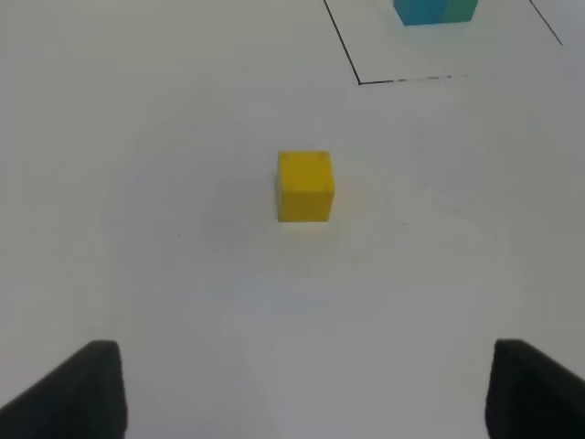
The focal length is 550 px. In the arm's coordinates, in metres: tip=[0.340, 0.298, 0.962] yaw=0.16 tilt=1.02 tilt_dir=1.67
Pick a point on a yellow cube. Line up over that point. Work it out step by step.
Yellow cube: at (305, 187)
Going straight down, the gripper lands: below the image
Gap right in the image ≈ 0.023 m
Gap up in the image ≈ 0.212 m
Image right, in the arm's axes = (cos(yaw), sin(yaw)) = (cos(0.16), sin(0.16)) = (0.987, 0.159)
Image up, in the arm's axes = (-sin(yaw), cos(yaw)) = (-0.159, 0.987)
Move = gap right × image right + gap up × image up = 0.023 × (0.987, 0.159) + 0.212 × (-0.159, 0.987) = (-0.011, 0.213) m
New position = tip + move = (0.340, 0.298) + (-0.011, 0.213) = (0.329, 0.511) m
Distance to move = √((-0.011)² + 0.213²) = 0.213 m
Lined up already (within 0.02 m)? 0.213 ≥ 0.02, so no
